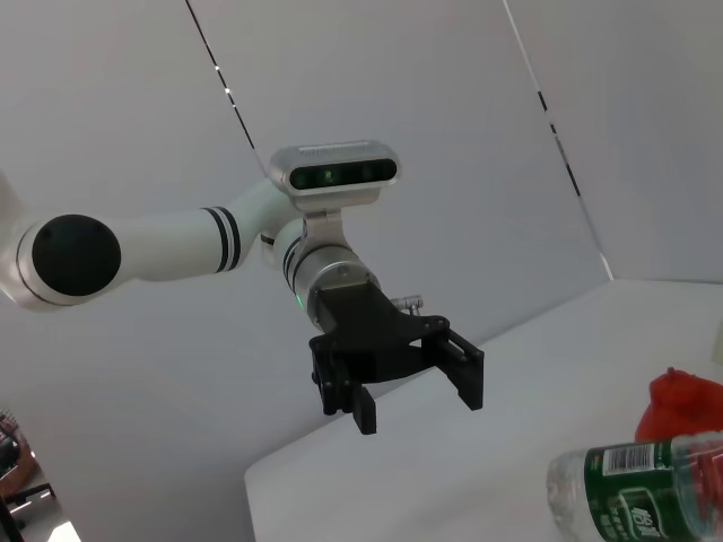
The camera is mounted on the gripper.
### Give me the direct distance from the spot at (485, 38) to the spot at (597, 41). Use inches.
6.4 inches

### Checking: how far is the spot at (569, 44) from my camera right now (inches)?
33.1 inches

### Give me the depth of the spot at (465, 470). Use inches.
24.4 inches

